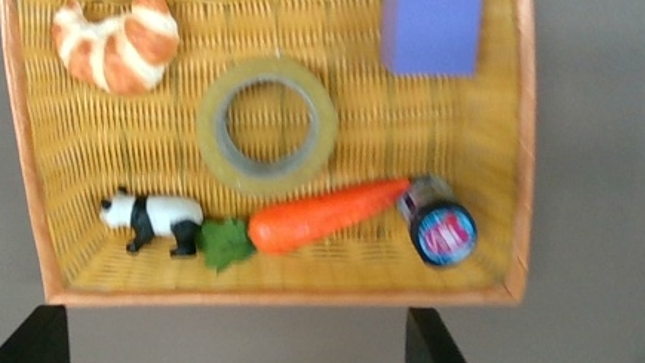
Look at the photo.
If a conveyor moved the croissant sideways until it reached the gripper, would it carry the croissant left or right in the camera image? Format: JSON

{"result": "right"}

Which side edge of the image is the croissant close to, left or right? Format: JSON

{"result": "left"}

For a loop over y counting down from height-1 in top-left-origin pixel coordinates, which is reached first, the carrot or the croissant? Format: JSON

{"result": "the carrot"}

A curtain is raised over the photo from its bottom edge. Which of the tape or the croissant gets covered first? Format: JSON

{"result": "the tape"}

